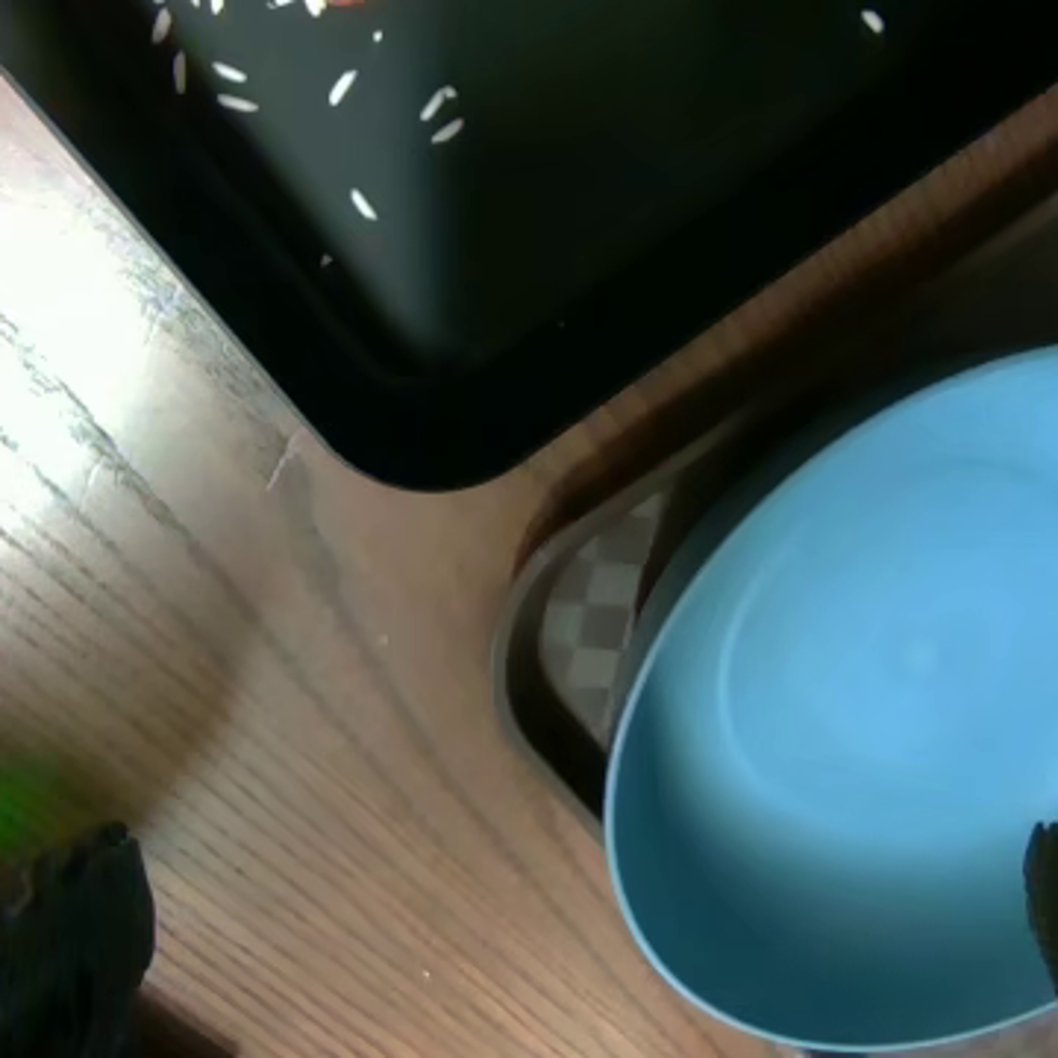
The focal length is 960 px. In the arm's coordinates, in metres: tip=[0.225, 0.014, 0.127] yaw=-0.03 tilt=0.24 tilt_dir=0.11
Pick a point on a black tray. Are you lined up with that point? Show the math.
Black tray: pixel (430, 395)
Where the gripper would land: (460, 500)
Error right in the image: about -0.002 m
Error up in the image: about 0.012 m
Image right, in the arm's axes = (cos(yaw), sin(yaw)) = (cos(-0.03), sin(-0.03)) = (1.000, -0.030)
Image up, in the arm's axes = (-sin(yaw), cos(yaw)) = (0.030, 1.000)
Move = error right * image right + error up * image up = -0.002 * (1.000, -0.030) + 0.012 * (0.030, 1.000) = (-0.002, 0.012) m
Target = tip + move = (0.225, 0.014) + (-0.002, 0.012) = (0.223, 0.026) m
Length of the move = sqrt((-0.002)^2 + 0.012^2) = 0.012 m
Lined up (within 0.02 m)? 0.012 < 0.02, so yes
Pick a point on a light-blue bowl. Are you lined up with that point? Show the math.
Light-blue bowl: pixel (1024, 621)
Where the gripper would land: (460, 500)
Error right in the image: about 0.161 m
Error up in the image: about -0.063 m
Image right, in the arm's axes = (cos(yaw), sin(yaw)) = (cos(-0.03), sin(-0.03)) = (1.000, -0.030)
Image up, in the arm's axes = (-sin(yaw), cos(yaw)) = (0.030, 1.000)
Move = error right * image right + error up * image up = 0.161 * (1.000, -0.030) + (-0.063) * (0.030, 1.000) = (0.159, -0.068) m
Target = tip + move = (0.225, 0.014) + (0.159, -0.068) = (0.384, -0.054) m
Length of the move = sqrt(0.159^2 + (-0.068)^2) = 0.173 m
Lined up (within 0.02 m)? 0.173 >= 0.02, so no
